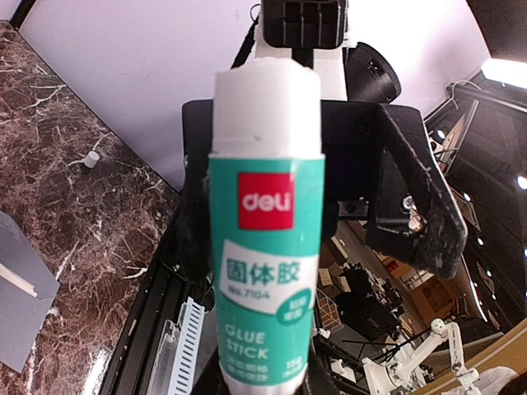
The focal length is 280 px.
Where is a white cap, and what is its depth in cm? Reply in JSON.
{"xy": [268, 98], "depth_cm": 4.4}
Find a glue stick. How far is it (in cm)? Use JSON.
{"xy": [266, 169], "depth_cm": 4.6}
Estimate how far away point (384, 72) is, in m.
0.19
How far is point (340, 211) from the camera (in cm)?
15.0
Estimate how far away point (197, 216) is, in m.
0.06
